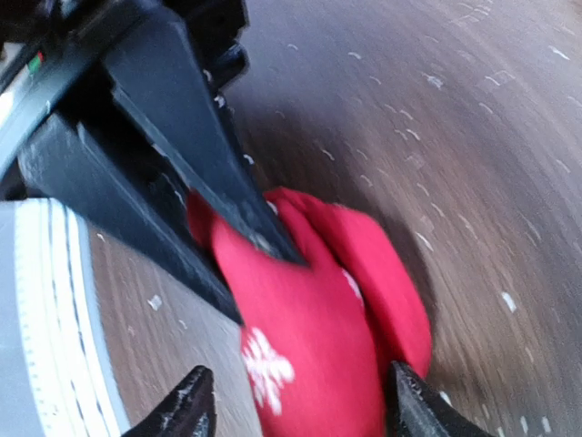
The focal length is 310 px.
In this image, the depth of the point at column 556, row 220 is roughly 87 millimetres.
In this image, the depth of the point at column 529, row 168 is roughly 94 millimetres.
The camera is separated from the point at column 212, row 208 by 78 millimetres.
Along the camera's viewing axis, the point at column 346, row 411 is 67 millimetres out.
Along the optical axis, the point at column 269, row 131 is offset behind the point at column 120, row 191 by 73 millimetres.
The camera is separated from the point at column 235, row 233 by 77 millimetres.
